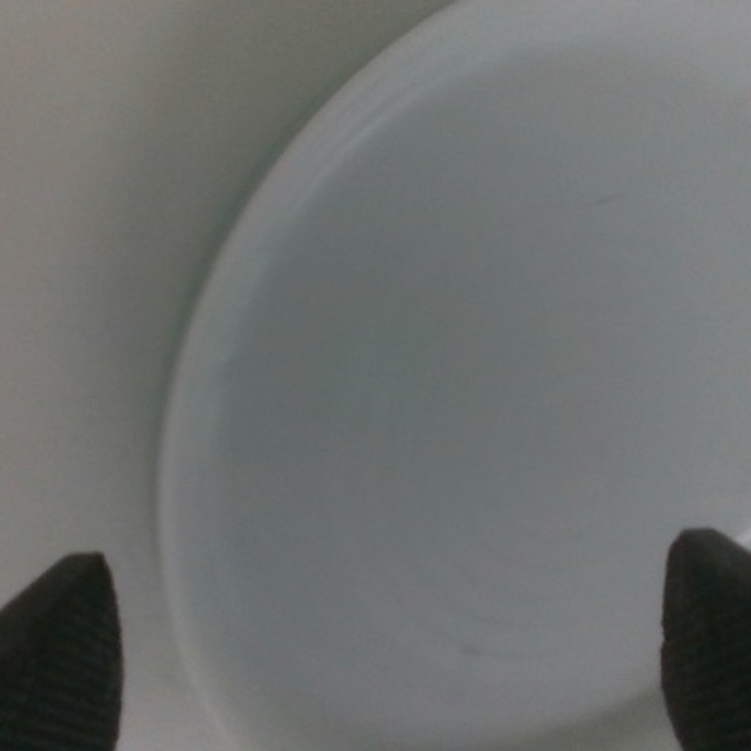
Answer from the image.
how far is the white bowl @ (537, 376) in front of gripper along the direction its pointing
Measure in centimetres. 9.8
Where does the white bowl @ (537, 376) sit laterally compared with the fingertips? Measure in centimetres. right: 3.4
